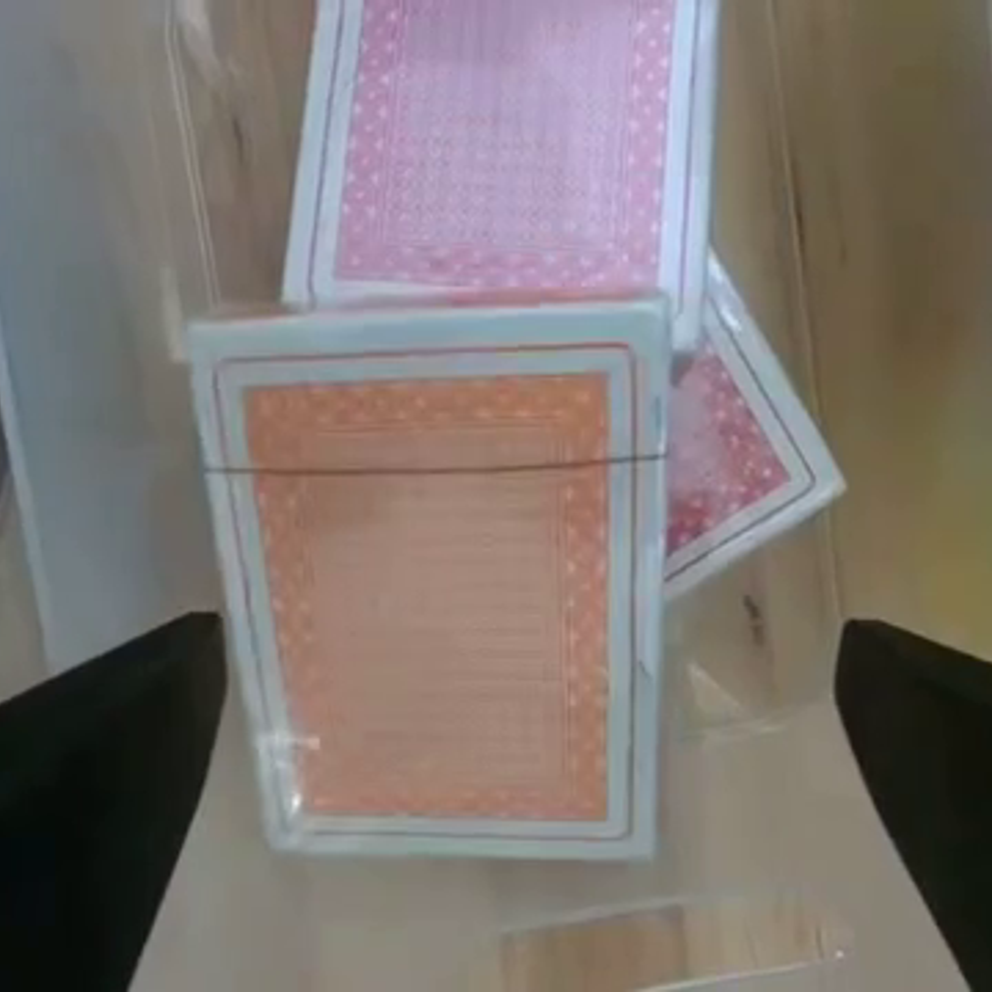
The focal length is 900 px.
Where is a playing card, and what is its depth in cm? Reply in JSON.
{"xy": [511, 114], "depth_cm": 14.3}
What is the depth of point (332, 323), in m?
0.126
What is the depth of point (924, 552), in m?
0.191
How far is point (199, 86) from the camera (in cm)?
17.5
